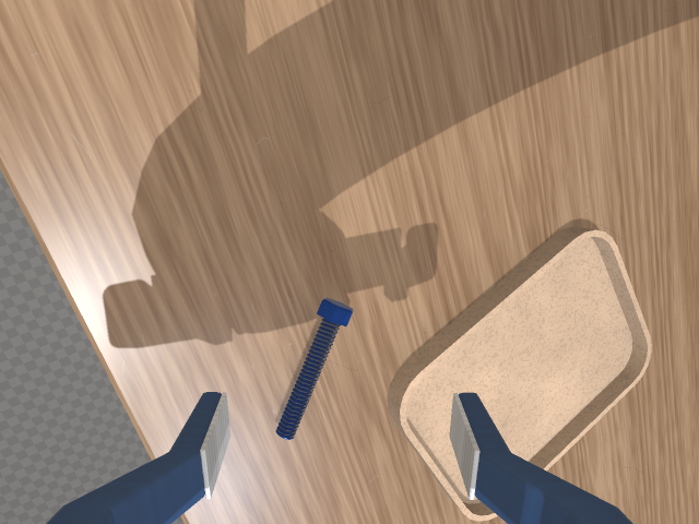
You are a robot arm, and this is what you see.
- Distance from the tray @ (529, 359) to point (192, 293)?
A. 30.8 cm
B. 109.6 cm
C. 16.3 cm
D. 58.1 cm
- C
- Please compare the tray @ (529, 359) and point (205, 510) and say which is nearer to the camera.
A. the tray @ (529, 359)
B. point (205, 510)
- B
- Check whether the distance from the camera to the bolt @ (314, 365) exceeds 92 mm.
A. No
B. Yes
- B
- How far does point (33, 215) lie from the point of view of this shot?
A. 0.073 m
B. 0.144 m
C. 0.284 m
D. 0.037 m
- B
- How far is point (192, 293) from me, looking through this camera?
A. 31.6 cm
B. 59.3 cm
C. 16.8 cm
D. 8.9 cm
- C
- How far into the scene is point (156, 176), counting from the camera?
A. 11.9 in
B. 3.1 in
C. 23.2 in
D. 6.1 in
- D
